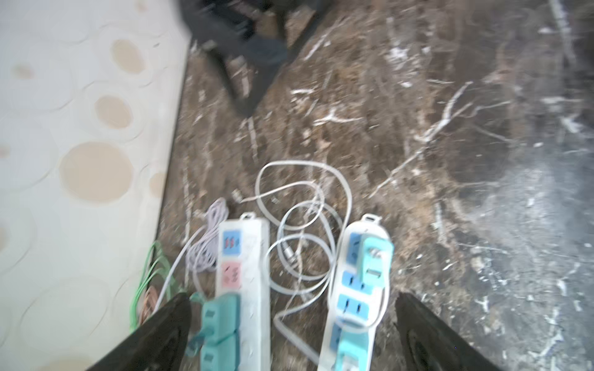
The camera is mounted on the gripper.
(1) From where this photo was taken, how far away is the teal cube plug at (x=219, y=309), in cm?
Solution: approximately 24.8 cm
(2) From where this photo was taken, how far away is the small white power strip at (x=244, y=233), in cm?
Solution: approximately 30.6 cm
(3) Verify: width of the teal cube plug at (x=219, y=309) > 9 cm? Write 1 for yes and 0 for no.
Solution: 0
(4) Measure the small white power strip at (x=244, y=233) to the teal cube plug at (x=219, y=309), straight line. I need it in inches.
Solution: approximately 3.7 in
